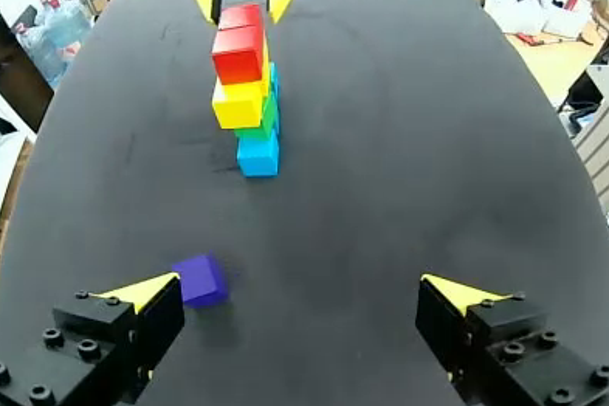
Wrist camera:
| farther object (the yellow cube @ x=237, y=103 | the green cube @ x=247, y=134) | the green cube |
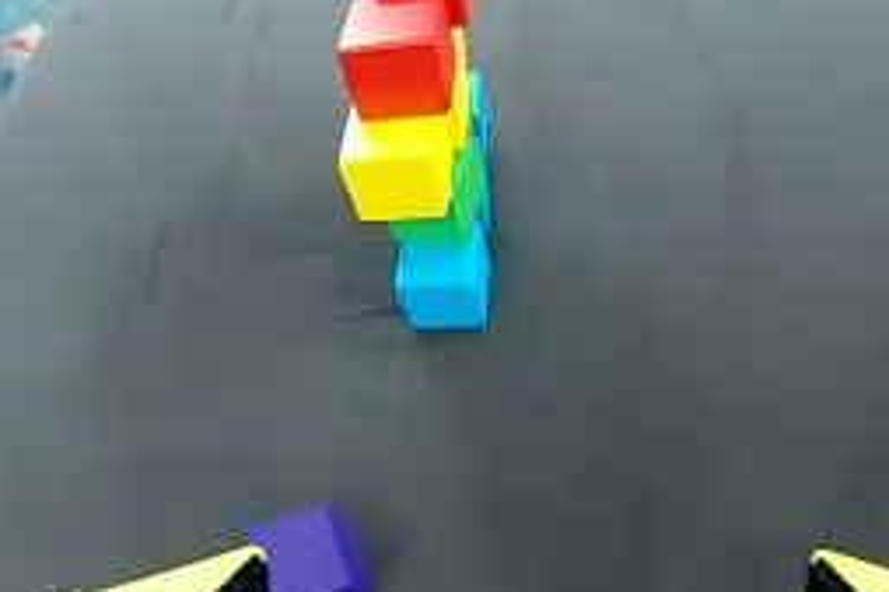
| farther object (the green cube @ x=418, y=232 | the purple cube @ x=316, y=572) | the green cube |
